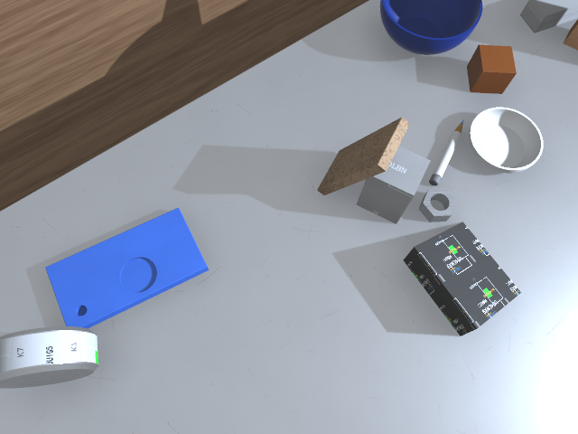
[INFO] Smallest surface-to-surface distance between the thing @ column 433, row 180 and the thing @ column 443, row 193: 0.9cm
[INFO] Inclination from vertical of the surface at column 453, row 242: 62°
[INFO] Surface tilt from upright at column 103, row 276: 90°
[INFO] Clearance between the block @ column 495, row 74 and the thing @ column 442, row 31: 1.5cm
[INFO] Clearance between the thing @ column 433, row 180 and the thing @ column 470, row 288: 4.8cm
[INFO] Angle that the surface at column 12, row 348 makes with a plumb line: 79°
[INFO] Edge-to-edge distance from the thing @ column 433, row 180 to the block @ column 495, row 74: 4.7cm
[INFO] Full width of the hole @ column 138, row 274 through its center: 3.6cm
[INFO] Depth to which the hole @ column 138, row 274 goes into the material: 0.3cm
